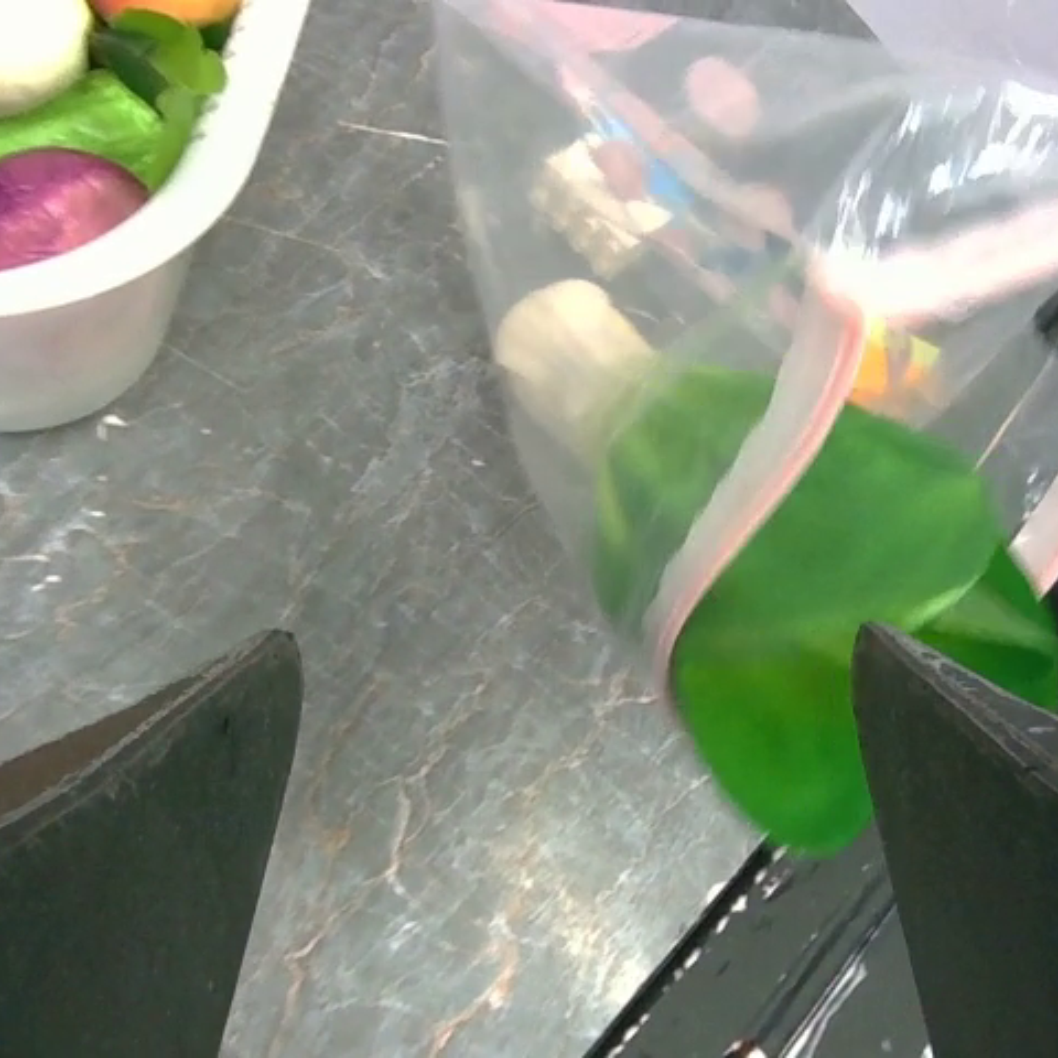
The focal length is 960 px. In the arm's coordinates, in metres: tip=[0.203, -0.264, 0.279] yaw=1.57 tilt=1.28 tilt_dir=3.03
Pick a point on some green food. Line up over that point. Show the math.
Green food: pixel (878, 545)
Where the gripper would land: (345, 811)
Gap right in the image ≈ 0.080 m
Gap up in the image ≈ 0.036 m
Image right, in the arm's axes = (cos(yaw), sin(yaw)) = (cos(1.57), sin(1.57)) = (0.001, 1.000)
Image up, in the arm's axes = (-sin(yaw), cos(yaw)) = (-1.000, 0.001)
Move = gap right * image right + gap up * image up = 0.080 * (0.001, 1.000) + 0.036 * (-1.000, 0.001) = (-0.036, 0.080) m
Target = tip + move = (0.203, -0.264) + (-0.036, 0.080) = (0.167, -0.184) m
Length of the move = sqrt((-0.036)^2 + 0.080^2) = 0.088 m
Lined up to begin with (within 0.02 m)? 0.088 >= 0.02, so no
